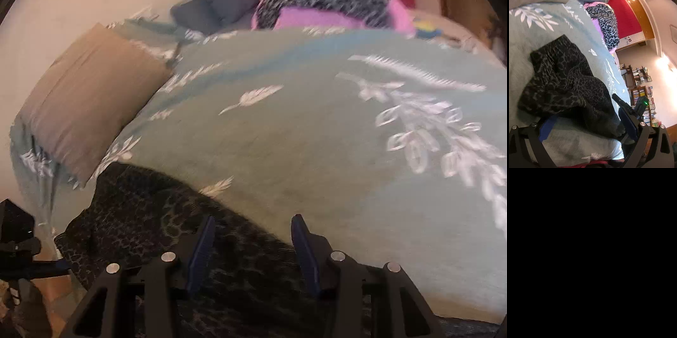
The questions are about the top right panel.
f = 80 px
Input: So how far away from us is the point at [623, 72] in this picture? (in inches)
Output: ~147.1 in
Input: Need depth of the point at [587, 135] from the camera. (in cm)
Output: ~20.7 cm
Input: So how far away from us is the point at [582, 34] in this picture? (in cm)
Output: ~35.4 cm
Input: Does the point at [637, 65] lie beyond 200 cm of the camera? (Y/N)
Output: Y
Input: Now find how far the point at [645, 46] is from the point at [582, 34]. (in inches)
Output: ~226.0 in
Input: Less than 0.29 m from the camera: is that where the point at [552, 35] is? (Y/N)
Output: Y
